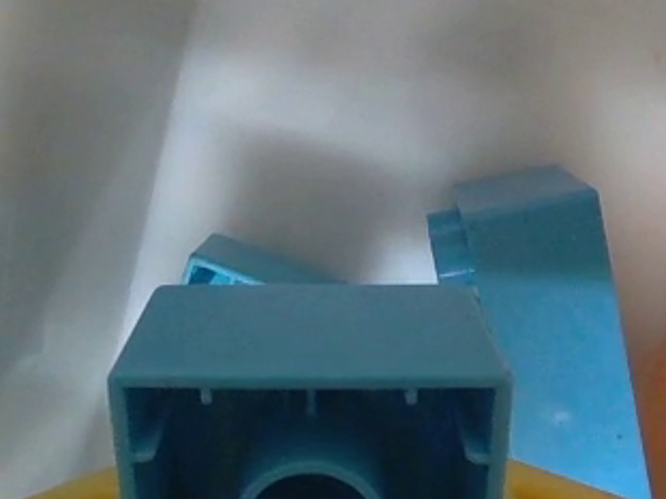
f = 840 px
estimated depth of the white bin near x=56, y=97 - 100 mm
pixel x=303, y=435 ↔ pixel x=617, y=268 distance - 96 mm
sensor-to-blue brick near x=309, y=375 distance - 67 mm
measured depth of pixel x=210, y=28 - 147 mm
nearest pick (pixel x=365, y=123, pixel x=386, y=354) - pixel x=386, y=354
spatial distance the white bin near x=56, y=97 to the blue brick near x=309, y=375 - 54 mm
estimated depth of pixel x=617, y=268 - 152 mm
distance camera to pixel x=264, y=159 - 152 mm
